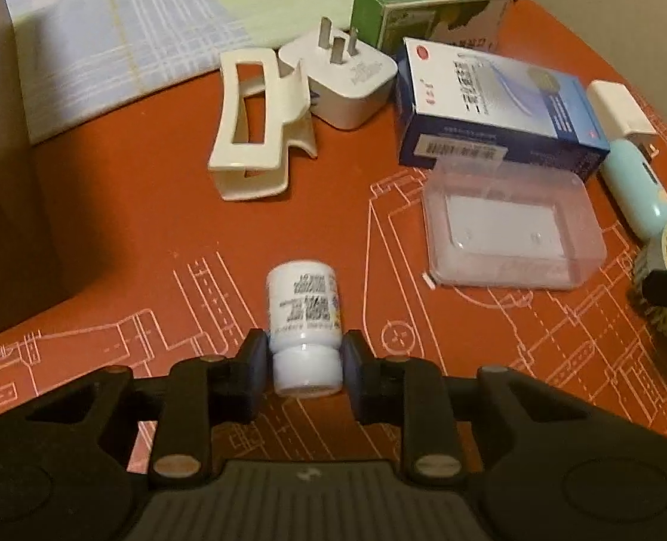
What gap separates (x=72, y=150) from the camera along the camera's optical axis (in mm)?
205

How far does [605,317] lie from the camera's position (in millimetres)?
204

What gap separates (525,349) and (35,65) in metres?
0.334

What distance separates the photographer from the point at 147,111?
0.733 ft

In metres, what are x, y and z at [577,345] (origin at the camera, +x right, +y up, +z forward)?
(0.120, -0.039, 0.195)

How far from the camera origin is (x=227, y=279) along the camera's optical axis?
0.187m

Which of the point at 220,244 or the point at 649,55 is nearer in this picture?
the point at 220,244

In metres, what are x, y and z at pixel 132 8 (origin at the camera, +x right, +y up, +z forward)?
(-0.145, 0.188, 0.258)

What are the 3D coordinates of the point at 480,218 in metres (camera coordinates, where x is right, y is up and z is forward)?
(0.072, 0.025, 0.211)

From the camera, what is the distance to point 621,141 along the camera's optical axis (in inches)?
8.96

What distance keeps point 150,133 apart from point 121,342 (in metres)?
0.116

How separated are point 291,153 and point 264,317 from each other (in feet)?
0.291

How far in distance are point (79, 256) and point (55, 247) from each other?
1.4cm

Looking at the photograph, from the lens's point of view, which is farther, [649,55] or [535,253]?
[649,55]

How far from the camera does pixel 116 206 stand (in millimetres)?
194

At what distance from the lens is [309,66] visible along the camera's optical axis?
8.58 inches

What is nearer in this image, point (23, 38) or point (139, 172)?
point (139, 172)

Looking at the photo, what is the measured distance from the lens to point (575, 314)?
0.202 metres

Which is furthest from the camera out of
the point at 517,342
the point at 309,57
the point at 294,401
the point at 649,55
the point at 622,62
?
the point at 622,62

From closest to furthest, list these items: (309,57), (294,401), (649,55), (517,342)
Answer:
1. (294,401)
2. (517,342)
3. (309,57)
4. (649,55)

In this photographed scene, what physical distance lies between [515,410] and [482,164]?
15.6 cm

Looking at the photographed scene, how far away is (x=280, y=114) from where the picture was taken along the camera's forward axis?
19.7cm

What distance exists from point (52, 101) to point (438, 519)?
0.275m
